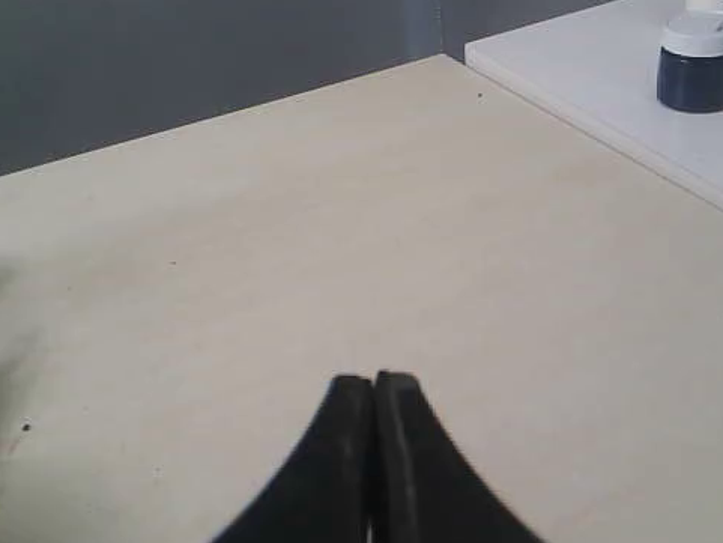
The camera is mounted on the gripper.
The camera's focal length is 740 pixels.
Q1. what is distance of the dark jar seen at [702, 62] to the camera
In millimeters, please. No need to be exact.
A1. 512

Q2. Need to know the nearer one: pixel [499, 433] or pixel [420, 66].
A2. pixel [499, 433]

Q3. How much farther than pixel [704, 360] is pixel [453, 238] from the camera in millimeters? No need to be exact.
A3. 110

Q4. How far is pixel [229, 80] from where the picture was taken in millimeters? No need to be exact.
A4. 892

Q5. How much distance separates the camera from pixel [230, 372] in millimeters? No need to be exact.
A5. 398

